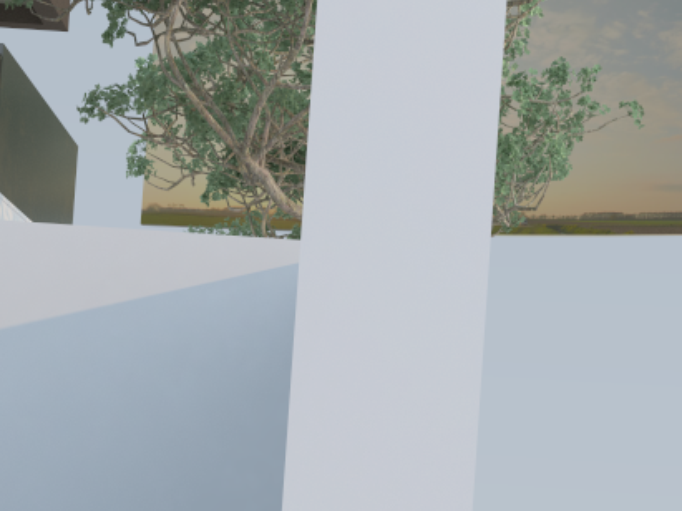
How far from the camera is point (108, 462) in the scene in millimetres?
7685

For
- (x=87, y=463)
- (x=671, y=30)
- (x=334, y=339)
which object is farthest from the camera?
(x=671, y=30)

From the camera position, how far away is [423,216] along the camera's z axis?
3811mm

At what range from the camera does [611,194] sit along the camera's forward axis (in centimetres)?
2100

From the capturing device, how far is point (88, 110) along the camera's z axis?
10.8 m

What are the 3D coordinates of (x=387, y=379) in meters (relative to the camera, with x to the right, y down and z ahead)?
(0.12, 0.32, 3.75)

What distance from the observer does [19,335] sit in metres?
7.79

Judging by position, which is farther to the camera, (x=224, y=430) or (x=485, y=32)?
(x=224, y=430)

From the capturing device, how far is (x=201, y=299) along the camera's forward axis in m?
7.82

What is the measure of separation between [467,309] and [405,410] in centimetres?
30

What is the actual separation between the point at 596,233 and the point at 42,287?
1414 centimetres

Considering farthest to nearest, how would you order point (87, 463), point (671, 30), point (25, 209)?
point (671, 30)
point (25, 209)
point (87, 463)

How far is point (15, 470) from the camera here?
7.67 meters

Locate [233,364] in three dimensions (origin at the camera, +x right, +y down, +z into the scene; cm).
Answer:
(-57, 58, 777)

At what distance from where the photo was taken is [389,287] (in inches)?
149

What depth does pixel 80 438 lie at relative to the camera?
7.70 metres

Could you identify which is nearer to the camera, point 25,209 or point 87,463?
point 87,463

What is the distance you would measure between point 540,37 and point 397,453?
18607 millimetres

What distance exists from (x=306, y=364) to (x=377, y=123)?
2.12ft

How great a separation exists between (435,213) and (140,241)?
4266 mm

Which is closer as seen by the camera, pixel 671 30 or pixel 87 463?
pixel 87 463

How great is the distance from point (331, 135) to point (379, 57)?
236 millimetres

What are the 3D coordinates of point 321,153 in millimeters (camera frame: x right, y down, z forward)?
(-52, -257, 3835)
